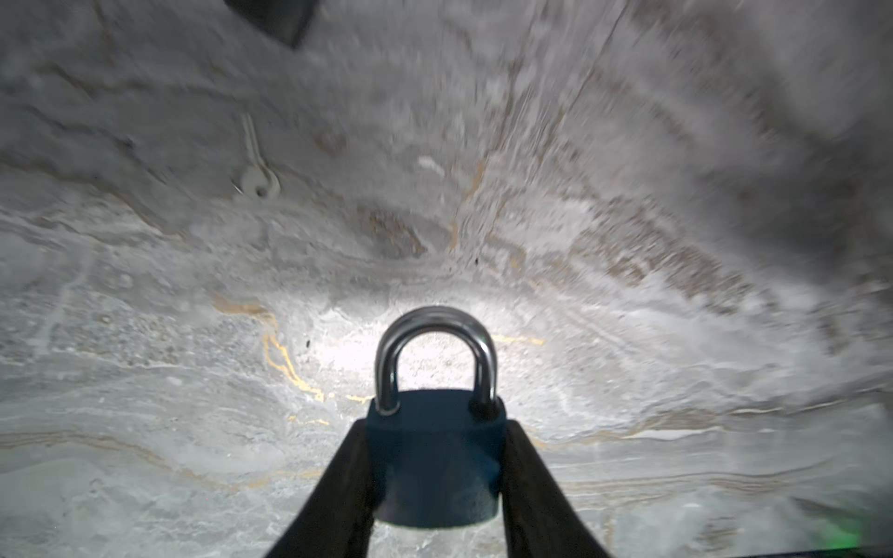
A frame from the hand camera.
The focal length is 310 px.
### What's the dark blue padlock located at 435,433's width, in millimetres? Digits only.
37

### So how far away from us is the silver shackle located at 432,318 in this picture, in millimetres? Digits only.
85

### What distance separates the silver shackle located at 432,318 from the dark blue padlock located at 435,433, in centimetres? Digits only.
2.7

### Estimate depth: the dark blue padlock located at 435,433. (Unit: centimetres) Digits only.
7.9

